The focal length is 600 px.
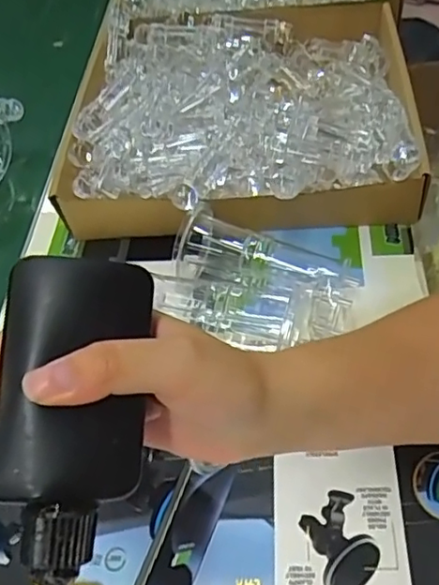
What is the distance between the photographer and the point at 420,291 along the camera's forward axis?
0.452 m

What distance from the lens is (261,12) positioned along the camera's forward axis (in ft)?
2.016

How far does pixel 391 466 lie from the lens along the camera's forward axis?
0.379 m

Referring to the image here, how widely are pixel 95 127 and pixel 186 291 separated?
195 mm

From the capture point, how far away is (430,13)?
863mm

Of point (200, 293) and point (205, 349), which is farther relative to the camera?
point (200, 293)

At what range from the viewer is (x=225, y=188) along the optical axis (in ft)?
1.624

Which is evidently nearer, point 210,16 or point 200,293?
point 200,293

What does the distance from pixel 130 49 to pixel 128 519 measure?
46.9cm

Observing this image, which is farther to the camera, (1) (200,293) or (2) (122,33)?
(2) (122,33)

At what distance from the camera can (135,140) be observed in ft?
1.629

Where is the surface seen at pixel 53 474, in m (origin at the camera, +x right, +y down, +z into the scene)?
(-0.059, 0.065, 0.230)

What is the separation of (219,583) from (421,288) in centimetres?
24.9

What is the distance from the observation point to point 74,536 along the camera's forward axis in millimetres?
228

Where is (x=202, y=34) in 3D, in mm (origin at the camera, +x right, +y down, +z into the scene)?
(-17, -268, 601)

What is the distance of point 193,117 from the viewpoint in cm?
51.9

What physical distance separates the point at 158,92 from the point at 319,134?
15.3cm

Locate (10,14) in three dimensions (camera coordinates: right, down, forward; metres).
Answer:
(-0.430, -0.578, 1.229)

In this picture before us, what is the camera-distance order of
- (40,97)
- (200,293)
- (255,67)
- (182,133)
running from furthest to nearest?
(40,97) > (255,67) > (182,133) > (200,293)

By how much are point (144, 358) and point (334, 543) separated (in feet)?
0.675

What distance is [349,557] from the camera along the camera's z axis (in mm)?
359

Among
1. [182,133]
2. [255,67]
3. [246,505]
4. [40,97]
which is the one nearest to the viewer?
[246,505]
